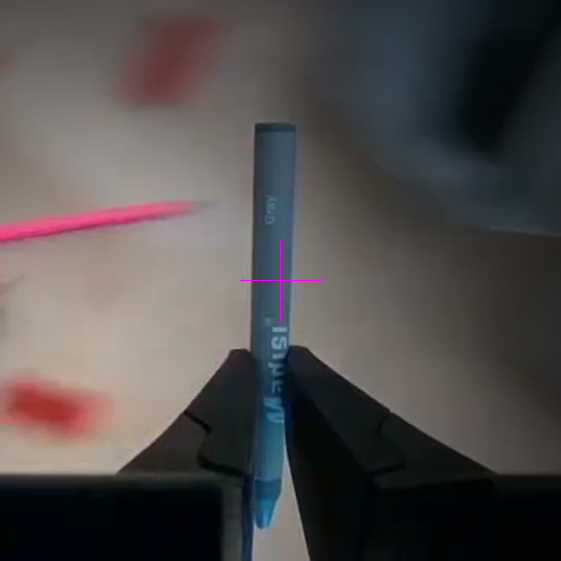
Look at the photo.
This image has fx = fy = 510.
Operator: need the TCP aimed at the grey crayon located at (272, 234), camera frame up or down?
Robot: up
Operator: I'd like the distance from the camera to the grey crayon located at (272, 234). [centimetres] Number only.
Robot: 9.6
